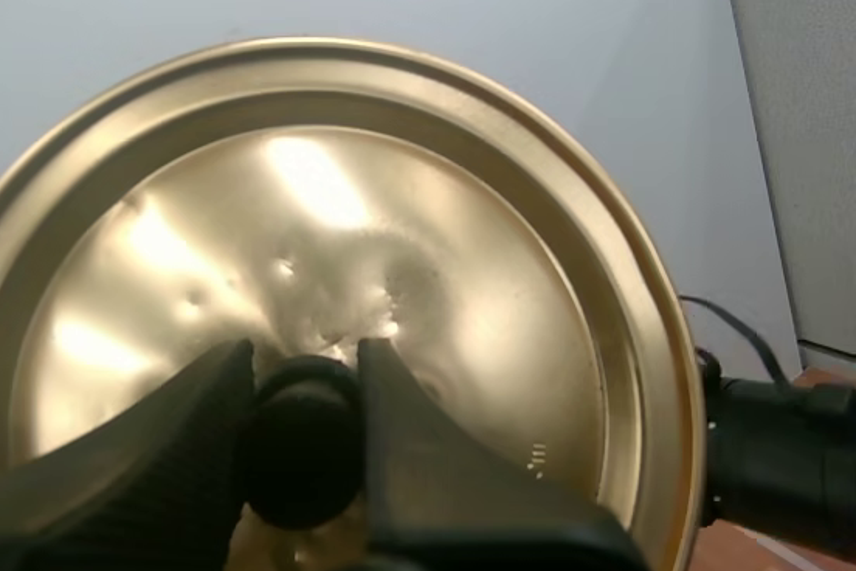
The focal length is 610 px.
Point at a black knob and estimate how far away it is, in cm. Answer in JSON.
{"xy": [306, 450], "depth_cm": 11.2}
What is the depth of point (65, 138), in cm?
13.5
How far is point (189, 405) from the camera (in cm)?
9.1
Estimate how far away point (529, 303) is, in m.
0.140
